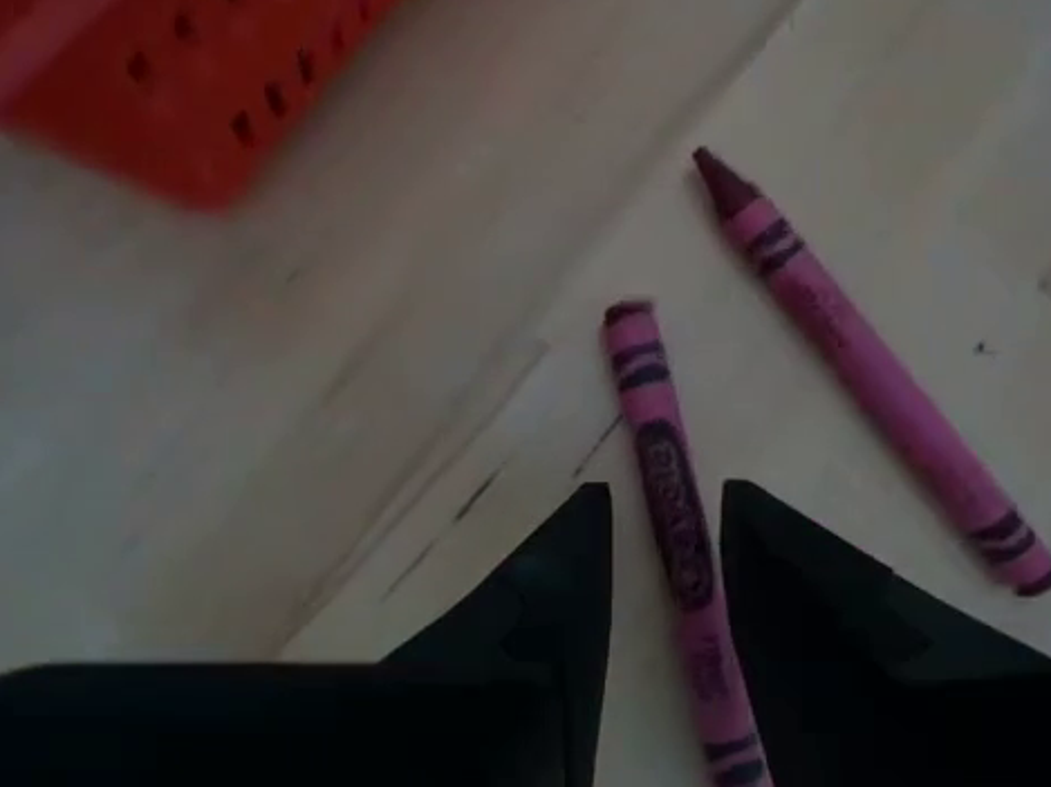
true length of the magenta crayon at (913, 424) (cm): 9.5
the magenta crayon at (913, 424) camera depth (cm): 12.2
